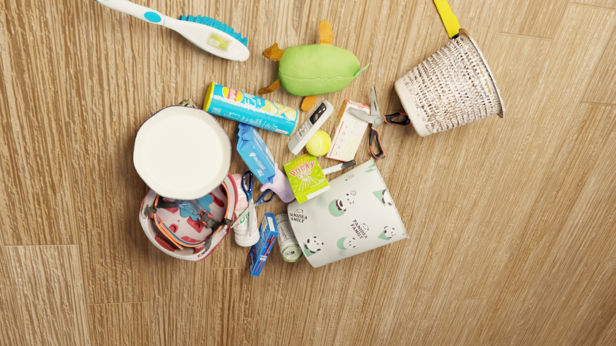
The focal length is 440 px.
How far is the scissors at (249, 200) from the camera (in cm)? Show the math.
Edge pixels: (273, 192), (247, 234)
True size across the line of sight ≈ 12.6 cm
Apparent size = √((273 − 247)² + (234 − 192)²) = 49 px
Depth = focal length × true size / apparent size = 440 × 12.6 / 49 = 113.1 cm
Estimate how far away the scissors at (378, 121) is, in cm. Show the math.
Edge pixels: (371, 90), (411, 123)
True size across the line of sight ≈ 13.3 cm
Apparent size = √((411 − 371)² + (123 − 90)²) = 52 px
Depth = focal length × true size / apparent size = 440 × 13.3 / 52 = 112.5 cm
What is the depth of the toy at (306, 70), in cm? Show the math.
Edge pixels: (258, 92), (369, 64)
True size across the line of sight ≈ 25.6 cm
Apparent size = √((369 − 258)² + (92 − 64)²) = 114 px
Depth = focal length × true size / apparent size = 440 × 25.6 / 114 = 98.8 cm
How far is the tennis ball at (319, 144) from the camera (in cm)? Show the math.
Edge pixels: (327, 133), (310, 154)
True size across the line of sight ≈ 6.7 cm
Apparent size = √((327 − 310)² + (154 − 133)²) = 27 px
Depth = focal length × true size / apparent size = 440 × 6.7 / 27 = 109.2 cm
